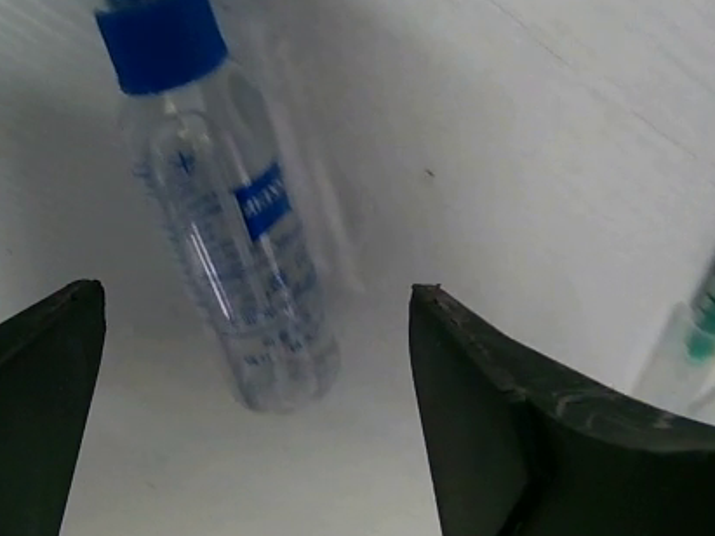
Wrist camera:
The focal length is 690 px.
> I want the one farther from the camera, the spot at pixel 322,251 or the spot at pixel 94,533.
spot at pixel 94,533
> Depth reading at the spot at pixel 456,117? Use centimetres.
17.0
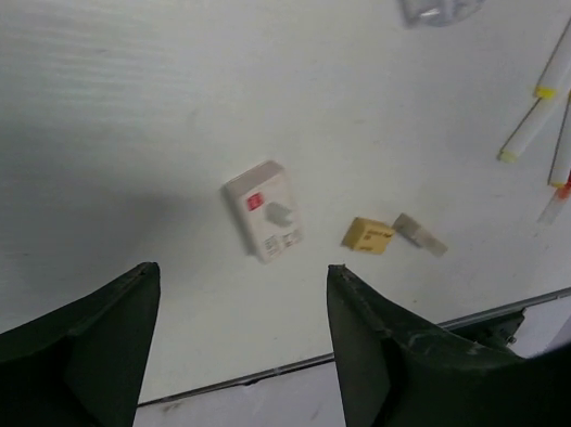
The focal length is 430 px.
> I want the one farther from the camera, the spot at pixel 70,60 or the spot at pixel 304,170.
spot at pixel 304,170
> Depth reading at the spot at pixel 337,257? Use centimetres.
31.2
